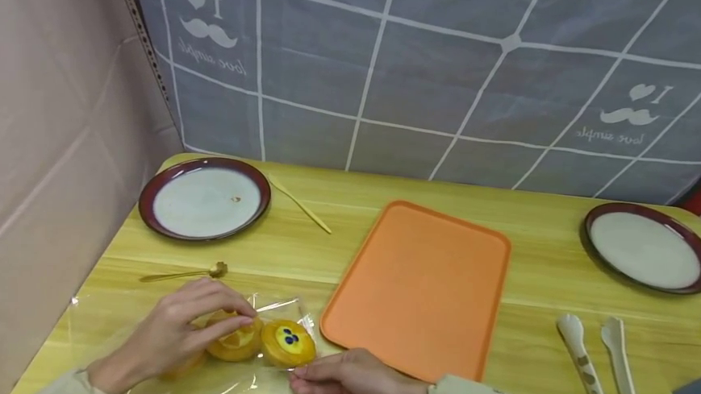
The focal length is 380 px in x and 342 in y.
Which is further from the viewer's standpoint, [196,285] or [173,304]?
[196,285]

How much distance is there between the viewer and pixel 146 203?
601 mm

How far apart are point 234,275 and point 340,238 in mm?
172

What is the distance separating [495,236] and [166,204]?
536 millimetres

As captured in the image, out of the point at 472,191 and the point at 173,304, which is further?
the point at 472,191

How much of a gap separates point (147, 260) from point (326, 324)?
0.29m

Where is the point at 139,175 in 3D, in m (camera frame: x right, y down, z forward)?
(-0.394, -0.043, 0.707)

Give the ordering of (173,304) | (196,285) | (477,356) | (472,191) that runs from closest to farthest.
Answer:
(173,304) < (196,285) < (477,356) < (472,191)

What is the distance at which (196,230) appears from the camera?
58.5 cm

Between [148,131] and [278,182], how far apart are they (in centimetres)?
31.8

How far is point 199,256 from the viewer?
557mm

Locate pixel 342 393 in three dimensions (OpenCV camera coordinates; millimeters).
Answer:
(-8, 238, 389)

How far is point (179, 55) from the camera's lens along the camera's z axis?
1.970 ft

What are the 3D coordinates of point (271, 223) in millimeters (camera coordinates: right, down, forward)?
(-129, 50, 607)

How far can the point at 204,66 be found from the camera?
23.31 inches

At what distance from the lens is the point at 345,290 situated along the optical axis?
522mm

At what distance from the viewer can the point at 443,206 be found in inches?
26.29

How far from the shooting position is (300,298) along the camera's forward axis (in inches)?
20.11

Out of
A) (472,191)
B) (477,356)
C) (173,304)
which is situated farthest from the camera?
(472,191)

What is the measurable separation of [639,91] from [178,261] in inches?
27.79

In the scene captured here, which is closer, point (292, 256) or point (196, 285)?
point (196, 285)

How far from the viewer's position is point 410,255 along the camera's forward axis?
0.57 m

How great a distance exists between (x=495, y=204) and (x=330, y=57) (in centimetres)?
39.9
